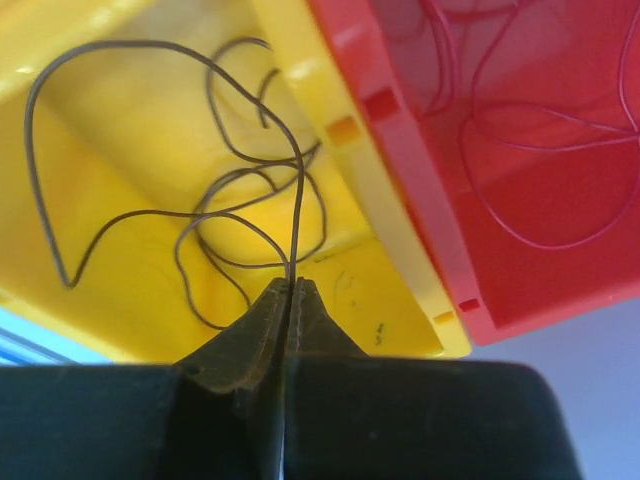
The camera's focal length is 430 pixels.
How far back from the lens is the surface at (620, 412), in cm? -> 20.0 centimetres.
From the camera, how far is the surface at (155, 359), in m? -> 0.166 metres.
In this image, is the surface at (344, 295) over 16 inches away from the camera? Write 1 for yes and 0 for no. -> 0
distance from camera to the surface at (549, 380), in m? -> 0.220 metres.
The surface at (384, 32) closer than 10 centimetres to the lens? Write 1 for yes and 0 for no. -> 0
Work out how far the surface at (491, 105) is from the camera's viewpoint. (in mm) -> 182 millimetres.
